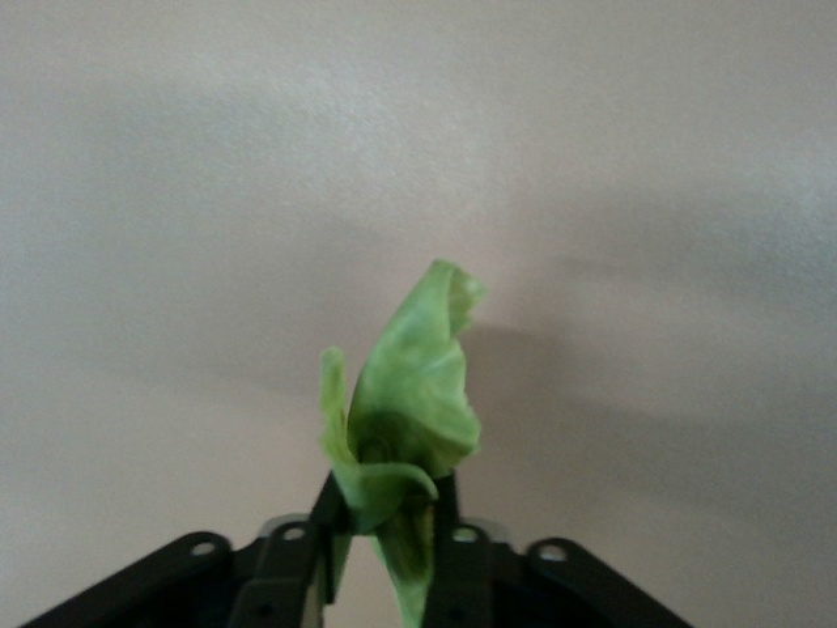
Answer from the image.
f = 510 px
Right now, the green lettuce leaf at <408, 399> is 4.5cm from the gripper tips.
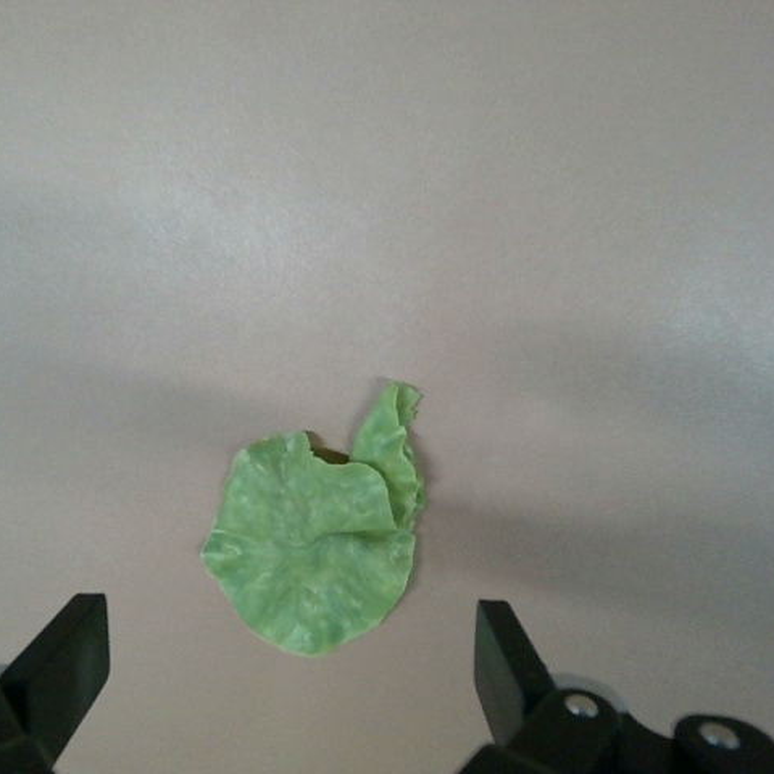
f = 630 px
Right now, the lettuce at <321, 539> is 14.8cm from the gripper tips.
